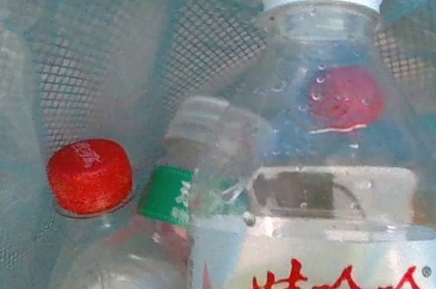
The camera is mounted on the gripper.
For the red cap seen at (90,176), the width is twenty-nine millimetres.
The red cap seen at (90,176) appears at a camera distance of one hundred seventy-two millimetres.
